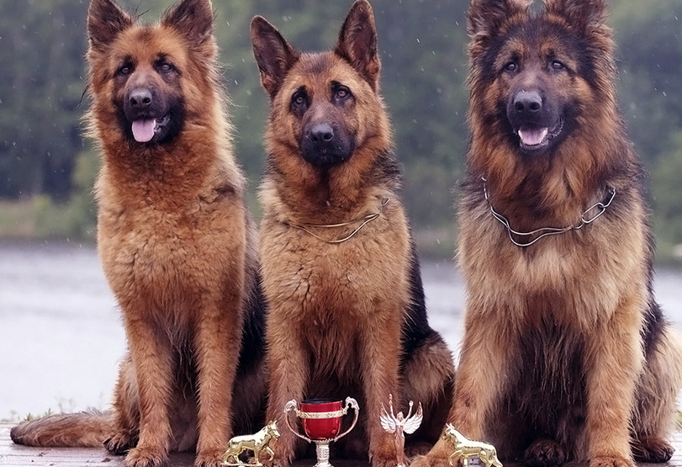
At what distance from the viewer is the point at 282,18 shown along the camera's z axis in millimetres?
22289

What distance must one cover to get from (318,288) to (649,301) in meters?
1.59

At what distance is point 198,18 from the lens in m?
4.93

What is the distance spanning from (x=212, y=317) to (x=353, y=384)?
76 centimetres

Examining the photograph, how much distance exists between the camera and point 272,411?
4485 millimetres

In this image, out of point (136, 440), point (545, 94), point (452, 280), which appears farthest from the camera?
point (452, 280)

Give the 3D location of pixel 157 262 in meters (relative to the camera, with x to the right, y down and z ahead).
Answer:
(-0.86, 0.13, 4.61)

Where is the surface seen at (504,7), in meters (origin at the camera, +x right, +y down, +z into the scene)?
(0.75, -1.04, 4.47)

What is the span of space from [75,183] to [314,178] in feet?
57.2

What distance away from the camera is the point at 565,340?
4478 millimetres

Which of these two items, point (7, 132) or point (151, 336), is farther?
point (7, 132)

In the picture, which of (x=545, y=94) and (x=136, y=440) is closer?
(x=545, y=94)

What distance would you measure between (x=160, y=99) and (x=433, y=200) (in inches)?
552

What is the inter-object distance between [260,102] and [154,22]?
546 inches

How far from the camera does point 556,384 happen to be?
4586 mm

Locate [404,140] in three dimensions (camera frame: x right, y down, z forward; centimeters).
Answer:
(129, -189, 1972)

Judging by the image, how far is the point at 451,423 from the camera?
4424 millimetres

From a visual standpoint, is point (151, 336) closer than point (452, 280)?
Yes

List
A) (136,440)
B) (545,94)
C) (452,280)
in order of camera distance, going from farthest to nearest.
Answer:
1. (452,280)
2. (136,440)
3. (545,94)

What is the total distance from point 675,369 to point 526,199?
1175 millimetres

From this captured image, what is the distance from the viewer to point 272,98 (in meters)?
4.84

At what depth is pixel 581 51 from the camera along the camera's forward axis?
434 centimetres

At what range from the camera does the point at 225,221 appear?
15.4ft
